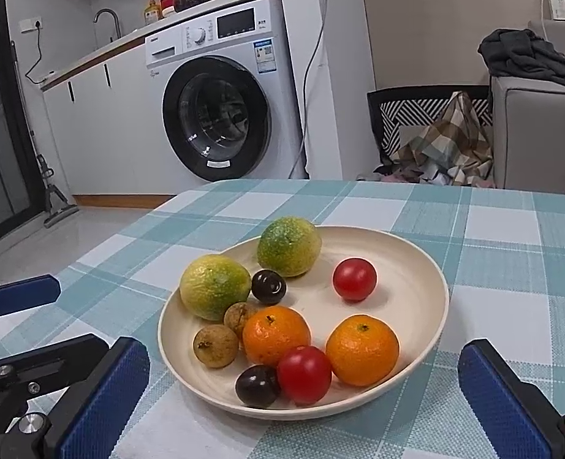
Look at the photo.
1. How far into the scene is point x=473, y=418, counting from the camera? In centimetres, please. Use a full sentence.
Point x=473, y=418 appears at a camera distance of 15.1 centimetres.
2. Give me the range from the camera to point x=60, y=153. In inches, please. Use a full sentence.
Point x=60, y=153 sits 72.5 inches from the camera.
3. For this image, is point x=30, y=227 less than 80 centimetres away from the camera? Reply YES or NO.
NO
